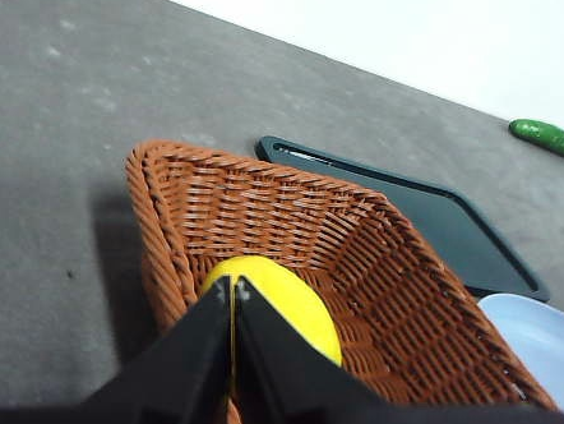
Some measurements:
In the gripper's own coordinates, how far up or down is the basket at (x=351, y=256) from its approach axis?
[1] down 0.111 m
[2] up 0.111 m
[1] down 0.111 m
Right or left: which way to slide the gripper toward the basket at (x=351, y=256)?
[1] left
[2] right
[2] right
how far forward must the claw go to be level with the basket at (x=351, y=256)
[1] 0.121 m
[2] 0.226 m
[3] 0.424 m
[2] 0.226 m
